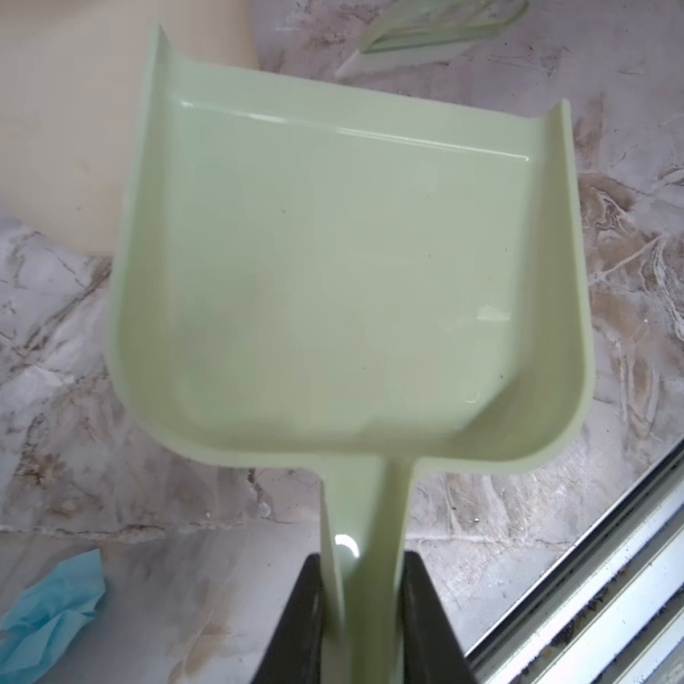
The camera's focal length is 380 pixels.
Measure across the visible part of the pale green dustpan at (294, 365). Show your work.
Physical size ≈ 11.3 cm
Edges: (110, 334), (585, 414)
Size in pixels = √((585 - 110)² + (414 - 334)²) = 482 px
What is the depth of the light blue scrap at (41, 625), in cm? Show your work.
Physical size ≈ 3.9 cm
Edges: (15, 604), (67, 647)
Size in pixels = √((67 - 15)² + (647 - 604)²) = 67 px
Distance from the camera = focal length × physical size / size in pixels = 380 × 3.9 / 67 = 22.1 cm
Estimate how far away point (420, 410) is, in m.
0.117
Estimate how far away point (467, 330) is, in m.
0.123
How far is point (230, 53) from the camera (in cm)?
21.6
